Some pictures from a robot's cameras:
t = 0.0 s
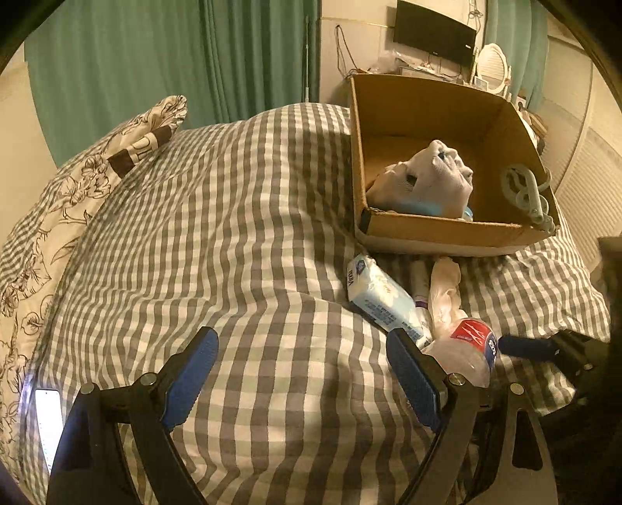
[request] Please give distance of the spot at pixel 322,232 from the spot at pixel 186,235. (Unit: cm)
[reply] 15.5
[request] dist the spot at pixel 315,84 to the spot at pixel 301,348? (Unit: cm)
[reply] 205.3
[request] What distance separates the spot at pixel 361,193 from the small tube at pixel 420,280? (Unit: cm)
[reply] 10.7
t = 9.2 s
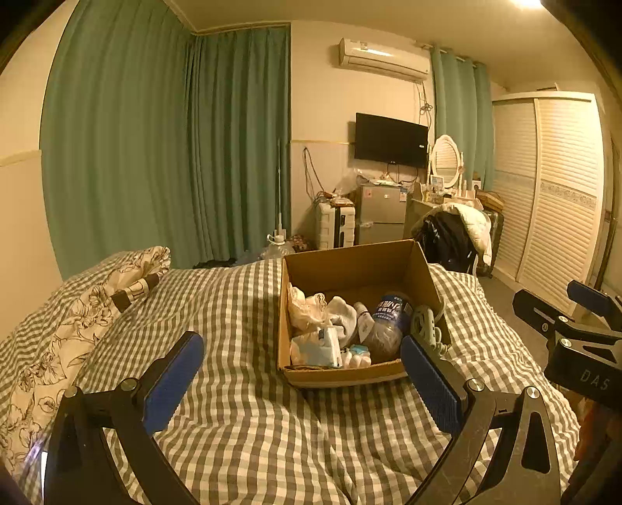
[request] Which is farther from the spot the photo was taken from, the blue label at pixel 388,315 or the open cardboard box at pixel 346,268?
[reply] open cardboard box
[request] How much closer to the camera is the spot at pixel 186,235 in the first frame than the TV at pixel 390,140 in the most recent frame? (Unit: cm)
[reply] 154.4
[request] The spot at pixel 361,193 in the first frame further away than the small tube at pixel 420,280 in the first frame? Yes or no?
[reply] no
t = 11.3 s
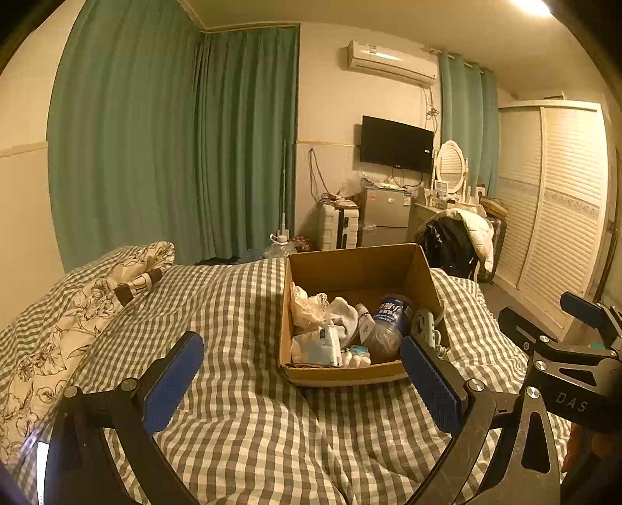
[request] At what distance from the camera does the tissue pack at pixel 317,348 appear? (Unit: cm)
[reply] 29.2
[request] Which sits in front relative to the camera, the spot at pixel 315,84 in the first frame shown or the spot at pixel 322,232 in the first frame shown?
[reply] spot at pixel 322,232 in the first frame shown
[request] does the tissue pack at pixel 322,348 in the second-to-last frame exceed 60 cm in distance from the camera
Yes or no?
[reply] no
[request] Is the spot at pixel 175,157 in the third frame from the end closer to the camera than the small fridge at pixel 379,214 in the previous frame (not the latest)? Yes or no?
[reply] yes
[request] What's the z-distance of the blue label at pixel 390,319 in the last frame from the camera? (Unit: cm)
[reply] 32.2
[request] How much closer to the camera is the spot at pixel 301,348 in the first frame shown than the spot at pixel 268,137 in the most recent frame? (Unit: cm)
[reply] 174.7
